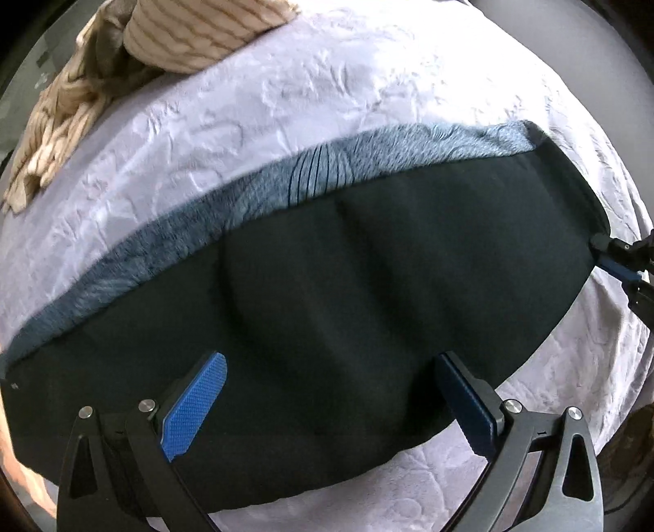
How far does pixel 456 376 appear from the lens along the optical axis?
8.6 centimetres

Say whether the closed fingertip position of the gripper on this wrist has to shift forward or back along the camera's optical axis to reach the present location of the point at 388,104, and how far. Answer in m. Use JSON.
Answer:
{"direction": "forward", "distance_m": 0.030}

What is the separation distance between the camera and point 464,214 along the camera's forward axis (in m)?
0.134

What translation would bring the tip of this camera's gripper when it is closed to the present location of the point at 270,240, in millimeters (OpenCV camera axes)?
(-32, -56, 4)

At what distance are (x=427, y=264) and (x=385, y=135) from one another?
0.100 meters

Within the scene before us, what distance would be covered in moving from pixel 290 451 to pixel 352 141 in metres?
0.184

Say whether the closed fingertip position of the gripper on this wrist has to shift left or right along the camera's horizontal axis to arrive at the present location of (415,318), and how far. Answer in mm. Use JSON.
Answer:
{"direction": "right", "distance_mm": 42}

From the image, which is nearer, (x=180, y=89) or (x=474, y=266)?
(x=474, y=266)

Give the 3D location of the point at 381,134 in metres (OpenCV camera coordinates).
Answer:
(0.037, -0.102, 0.155)

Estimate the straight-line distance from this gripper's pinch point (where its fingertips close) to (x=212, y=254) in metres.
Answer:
0.086

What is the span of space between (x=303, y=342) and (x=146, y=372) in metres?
0.098

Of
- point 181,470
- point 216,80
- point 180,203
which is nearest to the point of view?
point 181,470

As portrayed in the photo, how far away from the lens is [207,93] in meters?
0.169

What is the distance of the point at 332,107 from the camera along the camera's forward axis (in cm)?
15.8

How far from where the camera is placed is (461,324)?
111 mm

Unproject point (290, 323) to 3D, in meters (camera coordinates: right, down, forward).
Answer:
(-0.018, 0.021, 0.117)

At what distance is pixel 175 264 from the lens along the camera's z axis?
0.141 m

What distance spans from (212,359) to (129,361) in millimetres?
77

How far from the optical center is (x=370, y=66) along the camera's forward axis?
0.165 meters

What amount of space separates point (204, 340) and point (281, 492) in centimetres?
8.8

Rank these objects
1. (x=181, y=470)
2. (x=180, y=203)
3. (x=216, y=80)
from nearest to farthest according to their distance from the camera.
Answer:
(x=181, y=470) → (x=180, y=203) → (x=216, y=80)

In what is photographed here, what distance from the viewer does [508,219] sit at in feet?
0.432

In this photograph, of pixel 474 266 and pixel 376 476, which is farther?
pixel 474 266

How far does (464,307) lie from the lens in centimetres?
11.3

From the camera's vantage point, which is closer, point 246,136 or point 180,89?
point 246,136

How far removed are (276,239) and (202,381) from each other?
3.26 inches

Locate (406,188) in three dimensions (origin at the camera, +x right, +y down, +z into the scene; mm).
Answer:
(47, -55, 142)
